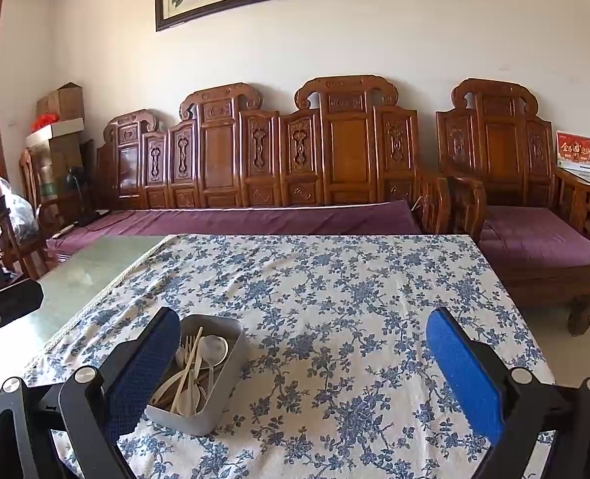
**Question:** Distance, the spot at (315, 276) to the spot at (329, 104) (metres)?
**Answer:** The spot at (315, 276) and the spot at (329, 104) are 1.048m apart.

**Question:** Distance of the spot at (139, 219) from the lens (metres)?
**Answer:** The spot at (139, 219) is at a depth of 1.591m.

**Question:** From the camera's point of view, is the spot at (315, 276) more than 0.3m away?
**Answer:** yes

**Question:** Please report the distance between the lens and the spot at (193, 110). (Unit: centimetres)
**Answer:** The spot at (193, 110) has a depth from the camera of 158.6cm.

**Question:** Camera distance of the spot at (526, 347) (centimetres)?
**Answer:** The spot at (526, 347) sits 39.3cm from the camera.

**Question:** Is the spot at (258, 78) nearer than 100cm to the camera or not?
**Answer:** no

